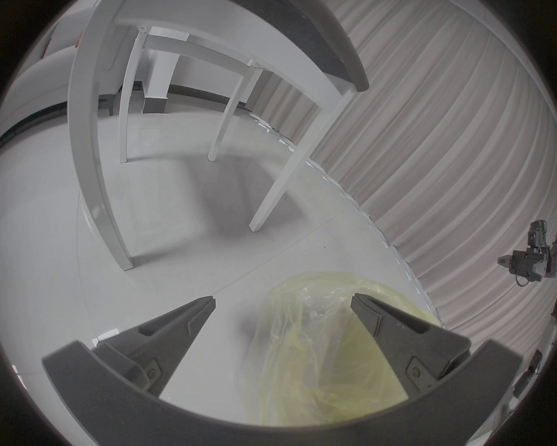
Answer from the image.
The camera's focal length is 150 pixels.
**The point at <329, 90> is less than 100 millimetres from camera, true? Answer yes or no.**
No.

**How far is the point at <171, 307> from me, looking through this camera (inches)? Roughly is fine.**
9 inches.

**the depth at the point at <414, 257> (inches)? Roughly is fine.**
39 inches.

